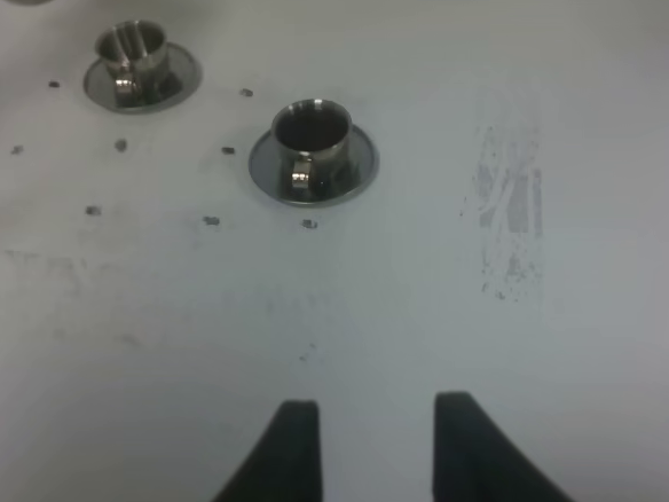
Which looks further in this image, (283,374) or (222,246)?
(222,246)

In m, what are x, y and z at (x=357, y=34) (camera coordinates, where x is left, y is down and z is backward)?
(-0.022, -0.198, -0.638)

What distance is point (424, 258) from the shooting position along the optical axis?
1.516ft

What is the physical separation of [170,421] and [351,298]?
0.435ft

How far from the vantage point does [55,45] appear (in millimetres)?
647

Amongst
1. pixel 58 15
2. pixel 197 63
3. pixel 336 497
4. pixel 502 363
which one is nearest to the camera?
pixel 336 497

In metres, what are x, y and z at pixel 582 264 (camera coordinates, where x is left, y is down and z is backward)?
(-0.162, 0.009, -0.453)

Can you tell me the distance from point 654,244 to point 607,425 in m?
0.143

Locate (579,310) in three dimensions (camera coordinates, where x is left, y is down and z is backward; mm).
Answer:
(-152, 37, -430)

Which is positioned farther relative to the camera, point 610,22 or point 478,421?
point 610,22

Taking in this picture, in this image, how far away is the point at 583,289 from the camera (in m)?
0.440

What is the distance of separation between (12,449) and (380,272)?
0.789 feet

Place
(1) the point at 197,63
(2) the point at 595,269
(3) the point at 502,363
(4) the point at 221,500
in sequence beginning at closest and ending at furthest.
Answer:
(4) the point at 221,500, (3) the point at 502,363, (2) the point at 595,269, (1) the point at 197,63

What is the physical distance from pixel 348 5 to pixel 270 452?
0.636 m

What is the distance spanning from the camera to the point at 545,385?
39.7 centimetres

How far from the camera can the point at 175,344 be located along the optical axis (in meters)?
0.427

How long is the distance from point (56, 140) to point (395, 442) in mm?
368

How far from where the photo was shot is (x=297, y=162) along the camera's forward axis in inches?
19.00

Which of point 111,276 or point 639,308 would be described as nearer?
point 639,308

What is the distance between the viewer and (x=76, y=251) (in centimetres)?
48.1

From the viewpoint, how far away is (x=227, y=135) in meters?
0.553

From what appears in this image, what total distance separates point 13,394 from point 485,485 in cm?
38.8

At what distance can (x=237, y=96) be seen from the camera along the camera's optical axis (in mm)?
586
